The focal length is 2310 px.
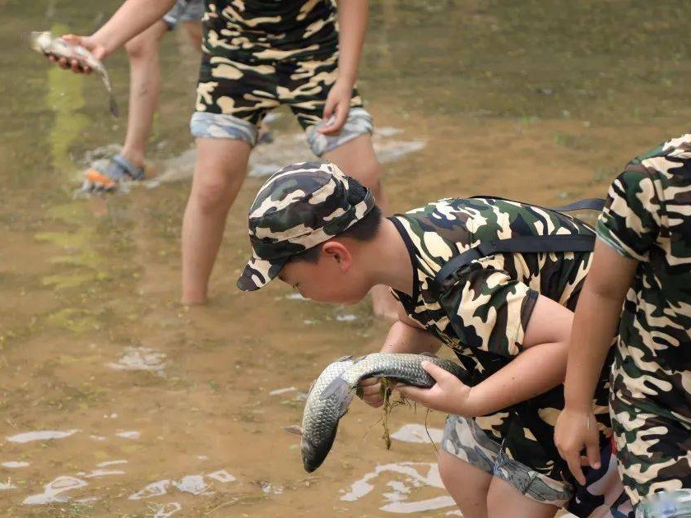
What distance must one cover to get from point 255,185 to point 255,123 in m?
3.65

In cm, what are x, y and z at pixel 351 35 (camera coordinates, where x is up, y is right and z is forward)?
(93, 3, 963)

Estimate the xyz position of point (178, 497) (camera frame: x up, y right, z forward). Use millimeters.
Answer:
(-776, -541, 7517)

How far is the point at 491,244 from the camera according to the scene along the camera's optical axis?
214 inches

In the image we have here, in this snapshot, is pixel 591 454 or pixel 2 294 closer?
pixel 591 454

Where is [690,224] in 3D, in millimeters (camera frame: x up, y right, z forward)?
(65, 644, 4324)

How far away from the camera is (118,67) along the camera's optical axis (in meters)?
19.0

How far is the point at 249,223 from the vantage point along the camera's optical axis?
18.5 feet

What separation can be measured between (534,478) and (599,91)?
1166 cm

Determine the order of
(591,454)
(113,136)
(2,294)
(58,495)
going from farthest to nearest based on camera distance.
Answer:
(113,136) > (2,294) > (58,495) > (591,454)

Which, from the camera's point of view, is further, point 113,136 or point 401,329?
point 113,136

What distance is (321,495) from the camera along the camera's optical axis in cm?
748

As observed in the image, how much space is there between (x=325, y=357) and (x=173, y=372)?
64cm

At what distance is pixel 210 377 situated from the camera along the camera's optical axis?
9286mm

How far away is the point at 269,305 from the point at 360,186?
4994 mm

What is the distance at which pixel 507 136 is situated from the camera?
15.1 meters

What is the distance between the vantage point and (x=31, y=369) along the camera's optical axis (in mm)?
9462

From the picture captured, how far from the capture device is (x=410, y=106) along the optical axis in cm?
1669

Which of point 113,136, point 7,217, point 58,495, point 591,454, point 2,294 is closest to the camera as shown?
point 591,454

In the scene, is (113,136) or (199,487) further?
(113,136)

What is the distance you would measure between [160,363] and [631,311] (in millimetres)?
4987

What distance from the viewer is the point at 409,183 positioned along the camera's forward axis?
13393mm

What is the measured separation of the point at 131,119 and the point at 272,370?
501cm
